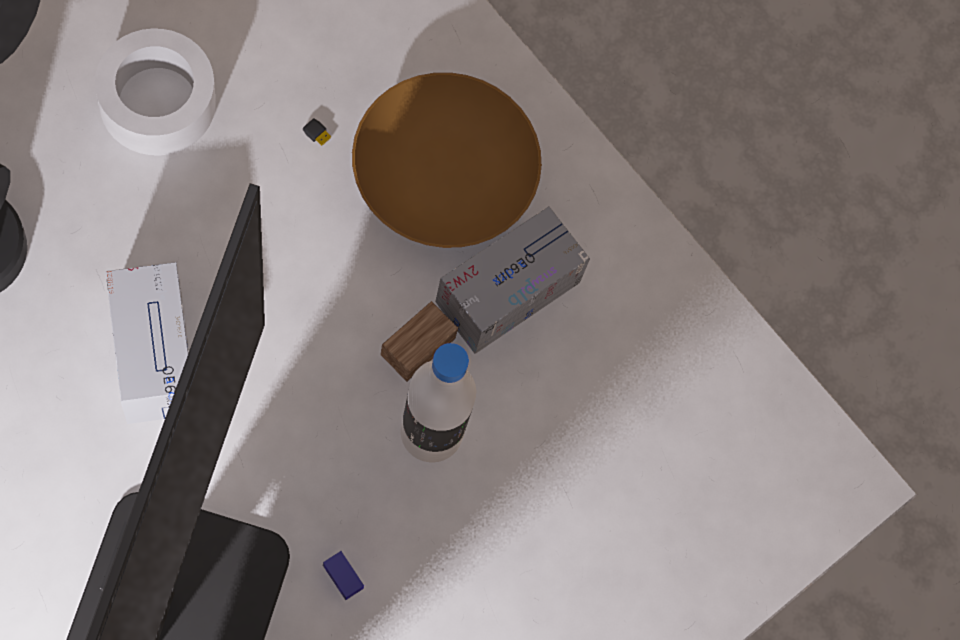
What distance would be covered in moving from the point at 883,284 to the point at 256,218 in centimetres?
160.0

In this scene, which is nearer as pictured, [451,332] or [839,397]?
[451,332]

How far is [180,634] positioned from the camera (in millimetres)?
1742

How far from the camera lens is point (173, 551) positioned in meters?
1.568

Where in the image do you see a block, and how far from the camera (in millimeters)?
(343, 575), 1766 millimeters

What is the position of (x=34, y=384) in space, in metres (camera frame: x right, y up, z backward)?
(-0.421, -0.061, -1.813)

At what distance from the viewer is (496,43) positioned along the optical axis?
1.973 metres

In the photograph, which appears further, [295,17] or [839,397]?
[839,397]

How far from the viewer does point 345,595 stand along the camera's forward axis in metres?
1.760

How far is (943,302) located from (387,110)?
1242 millimetres

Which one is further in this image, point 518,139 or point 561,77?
point 561,77

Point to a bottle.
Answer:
(438, 405)

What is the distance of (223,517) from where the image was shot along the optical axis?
1.780 m

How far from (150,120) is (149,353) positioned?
0.811 ft

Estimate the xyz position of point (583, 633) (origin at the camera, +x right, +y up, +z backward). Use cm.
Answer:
(9.6, -29.2, -178.7)

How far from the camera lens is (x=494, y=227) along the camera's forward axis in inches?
74.06

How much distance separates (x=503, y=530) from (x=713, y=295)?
0.321 metres

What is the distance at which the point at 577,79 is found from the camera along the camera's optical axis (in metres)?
2.916

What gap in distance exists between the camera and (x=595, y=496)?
1830 mm
